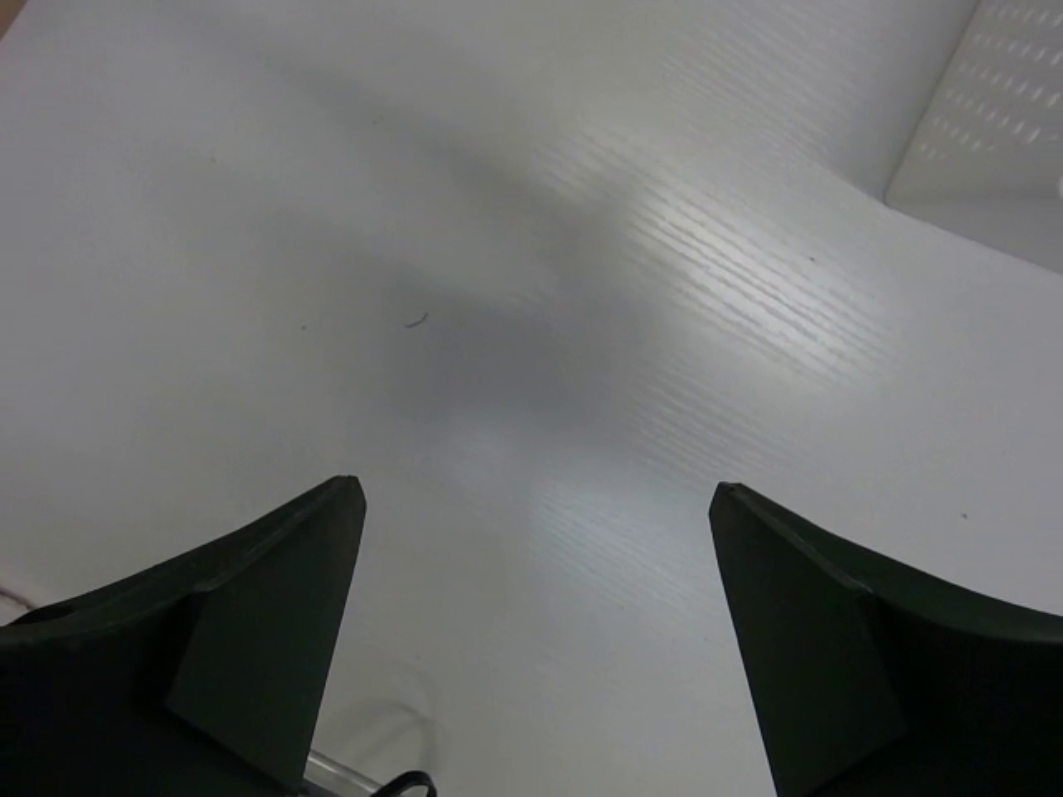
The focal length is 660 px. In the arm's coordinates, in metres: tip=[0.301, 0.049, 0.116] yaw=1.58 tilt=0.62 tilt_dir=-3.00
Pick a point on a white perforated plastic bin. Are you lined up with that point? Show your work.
White perforated plastic bin: at (980, 173)
Spot straight below the gripper: (562, 381)
Gap right in the picture ≈ 0.125 m
Gap up in the picture ≈ 0.077 m
Picture right, in the arm's axes = (cos(yaw), sin(yaw)) = (cos(1.58), sin(1.58)) = (-0.009, 1.000)
Picture up, in the arm's axes = (-sin(yaw), cos(yaw)) = (-1.000, -0.009)
Move = gap right × picture right + gap up × picture up = 0.125 × (-0.009, 1.000) + 0.077 × (-1.000, -0.009) = (-0.078, 0.124) m
Goal = tip + move = (0.301, 0.049) + (-0.078, 0.124) = (0.223, 0.173) m
Length of the move = √((-0.078)² + 0.124²) = 0.146 m
Lined up (within 0.02 m)? 0.146 ≥ 0.02, so no
